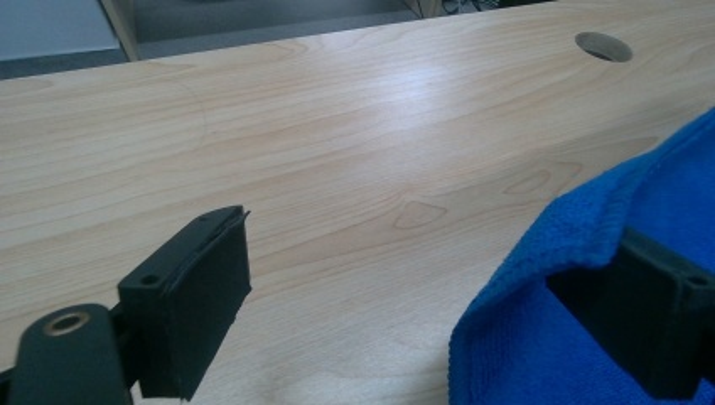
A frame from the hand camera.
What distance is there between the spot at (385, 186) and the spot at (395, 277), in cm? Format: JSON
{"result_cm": 5.4}
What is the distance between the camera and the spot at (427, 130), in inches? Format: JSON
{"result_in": 9.1}
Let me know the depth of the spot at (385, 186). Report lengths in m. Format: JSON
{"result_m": 0.200}
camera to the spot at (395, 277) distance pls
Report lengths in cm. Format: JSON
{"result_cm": 16.7}
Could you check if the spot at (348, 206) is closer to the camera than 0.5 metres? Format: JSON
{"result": true}
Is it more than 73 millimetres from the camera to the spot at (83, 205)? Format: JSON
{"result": true}
